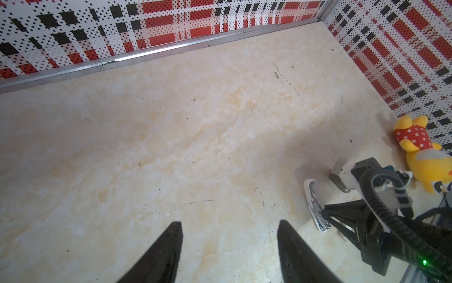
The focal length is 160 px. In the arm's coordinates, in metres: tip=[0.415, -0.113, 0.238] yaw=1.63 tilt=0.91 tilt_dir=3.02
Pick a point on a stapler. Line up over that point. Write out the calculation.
Stapler: at (310, 193)
Spot straight below the gripper: (199, 221)
Offset right in the image ≈ 0.236 m
Offset up in the image ≈ 0.049 m
Image right, in the arm's axes = (cos(yaw), sin(yaw)) = (cos(1.63), sin(1.63)) = (-0.059, 0.998)
Image up, in the arm's axes = (-sin(yaw), cos(yaw)) = (-0.998, -0.059)
Move = offset right × image right + offset up × image up = 0.236 × (-0.059, 0.998) + 0.049 × (-0.998, -0.059) = (-0.063, 0.233) m
Goal = tip + move = (0.415, -0.113) + (-0.063, 0.233) = (0.352, 0.120) m
Length of the move = √((-0.063)² + 0.233²) = 0.241 m
Lined up to begin with (within 0.02 m)? 0.241 ≥ 0.02, so no
